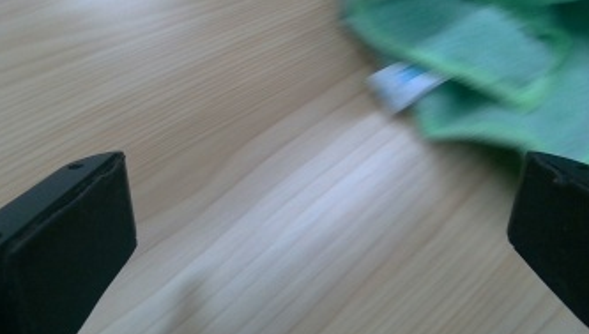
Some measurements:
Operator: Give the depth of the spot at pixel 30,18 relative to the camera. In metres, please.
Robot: Roughly 0.188 m from the viewpoint.
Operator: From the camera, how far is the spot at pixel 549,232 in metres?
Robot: 0.069 m or so.
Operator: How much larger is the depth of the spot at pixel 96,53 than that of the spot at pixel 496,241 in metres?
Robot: The spot at pixel 96,53 is farther by 0.035 m.
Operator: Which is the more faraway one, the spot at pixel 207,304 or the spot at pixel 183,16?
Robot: The spot at pixel 183,16 is farther.
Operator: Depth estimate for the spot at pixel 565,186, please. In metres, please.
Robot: It's about 0.065 m away.
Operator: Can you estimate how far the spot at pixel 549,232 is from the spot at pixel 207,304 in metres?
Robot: I get 0.100 m.
